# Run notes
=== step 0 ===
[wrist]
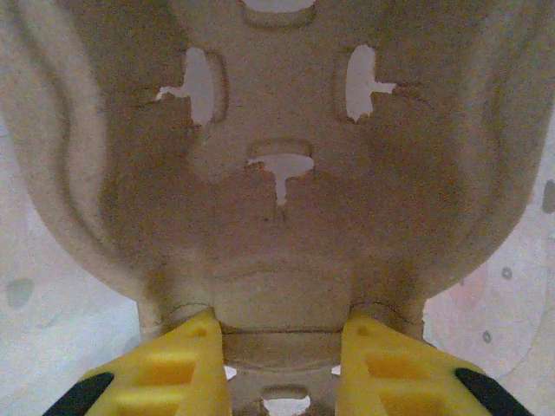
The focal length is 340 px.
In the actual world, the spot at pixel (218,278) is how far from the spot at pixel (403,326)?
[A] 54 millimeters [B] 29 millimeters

[A] 54 millimeters

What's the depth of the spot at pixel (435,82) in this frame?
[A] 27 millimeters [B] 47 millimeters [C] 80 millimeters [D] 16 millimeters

[C] 80 millimeters

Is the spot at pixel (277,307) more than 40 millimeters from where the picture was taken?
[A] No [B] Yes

[B] Yes

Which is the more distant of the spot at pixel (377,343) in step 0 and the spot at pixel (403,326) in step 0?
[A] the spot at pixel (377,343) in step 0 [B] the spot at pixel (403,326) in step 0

[B] the spot at pixel (403,326) in step 0

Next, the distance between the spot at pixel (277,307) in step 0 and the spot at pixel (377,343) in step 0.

24 millimeters

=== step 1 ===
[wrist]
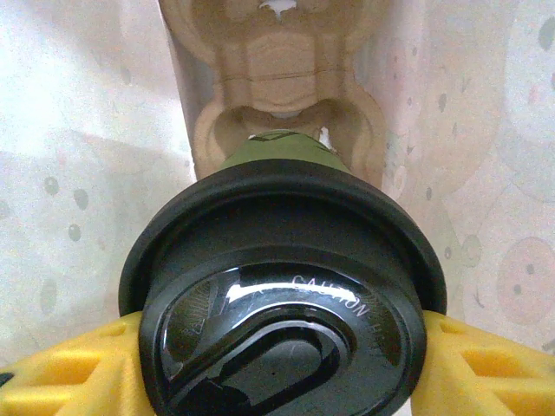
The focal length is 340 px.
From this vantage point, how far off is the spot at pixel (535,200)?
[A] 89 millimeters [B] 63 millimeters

[A] 89 millimeters

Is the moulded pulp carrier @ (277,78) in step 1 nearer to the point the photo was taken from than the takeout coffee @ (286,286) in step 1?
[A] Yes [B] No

[B] No

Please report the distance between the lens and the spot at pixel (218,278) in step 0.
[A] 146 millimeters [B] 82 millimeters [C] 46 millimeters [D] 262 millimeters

[B] 82 millimeters

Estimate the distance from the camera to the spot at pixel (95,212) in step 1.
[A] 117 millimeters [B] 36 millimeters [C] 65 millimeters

[A] 117 millimeters

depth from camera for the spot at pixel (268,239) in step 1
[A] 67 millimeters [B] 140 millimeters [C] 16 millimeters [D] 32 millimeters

[A] 67 millimeters

